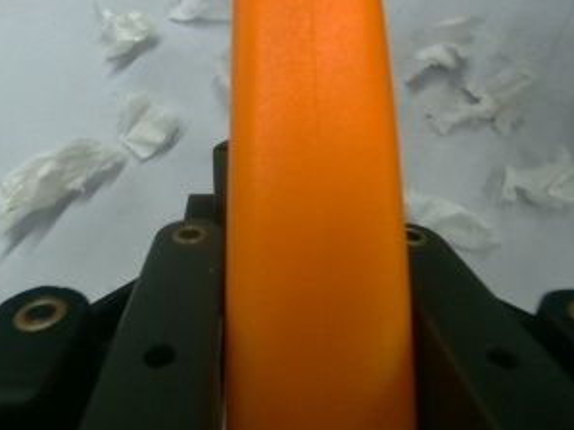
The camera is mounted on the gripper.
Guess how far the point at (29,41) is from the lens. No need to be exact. 23 centimeters.
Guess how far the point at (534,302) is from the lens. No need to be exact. 20 centimeters.
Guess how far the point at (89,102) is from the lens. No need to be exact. 22 centimeters.
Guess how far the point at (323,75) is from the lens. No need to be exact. 8 centimeters.
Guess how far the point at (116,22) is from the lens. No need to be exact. 23 centimeters.
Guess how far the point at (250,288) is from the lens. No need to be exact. 7 centimeters.
